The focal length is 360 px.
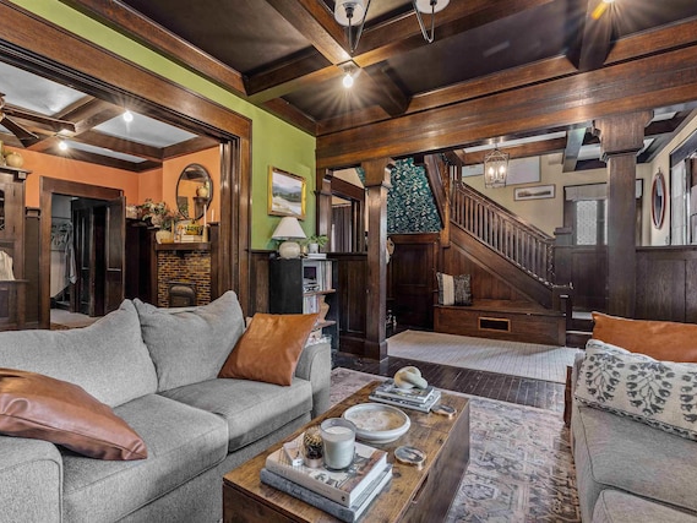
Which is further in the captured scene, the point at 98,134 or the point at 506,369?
the point at 98,134

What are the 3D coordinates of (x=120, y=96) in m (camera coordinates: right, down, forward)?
(-1.70, -1.23, 2.58)

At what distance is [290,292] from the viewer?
374 cm

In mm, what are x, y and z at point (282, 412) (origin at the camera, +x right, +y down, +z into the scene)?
(-365, 820, 1931)

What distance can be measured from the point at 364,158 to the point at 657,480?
3722 millimetres

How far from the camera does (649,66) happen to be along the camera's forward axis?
9.73 ft

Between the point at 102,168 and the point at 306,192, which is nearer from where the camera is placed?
the point at 306,192

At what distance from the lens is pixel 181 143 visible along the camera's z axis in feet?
17.7

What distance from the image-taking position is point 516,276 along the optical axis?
19.3 ft

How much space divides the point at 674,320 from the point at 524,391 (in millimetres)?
1343

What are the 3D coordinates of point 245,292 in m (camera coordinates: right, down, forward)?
(-1.06, 0.31, 3.60)

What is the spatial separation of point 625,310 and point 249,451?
3.20 metres

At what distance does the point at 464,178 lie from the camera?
8.46 m

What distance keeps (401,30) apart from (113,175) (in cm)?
561

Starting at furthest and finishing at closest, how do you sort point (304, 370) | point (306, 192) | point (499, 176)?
point (499, 176) > point (306, 192) > point (304, 370)

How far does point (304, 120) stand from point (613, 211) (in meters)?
3.28

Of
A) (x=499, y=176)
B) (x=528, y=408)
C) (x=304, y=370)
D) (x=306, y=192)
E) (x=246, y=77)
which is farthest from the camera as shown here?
(x=499, y=176)

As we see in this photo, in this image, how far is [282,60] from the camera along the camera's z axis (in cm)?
318

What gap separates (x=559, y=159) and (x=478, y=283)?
3357mm

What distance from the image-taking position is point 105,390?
161 centimetres

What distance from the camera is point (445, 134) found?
12.5 feet

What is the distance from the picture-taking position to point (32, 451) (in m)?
1.03

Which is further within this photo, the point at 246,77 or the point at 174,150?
the point at 174,150
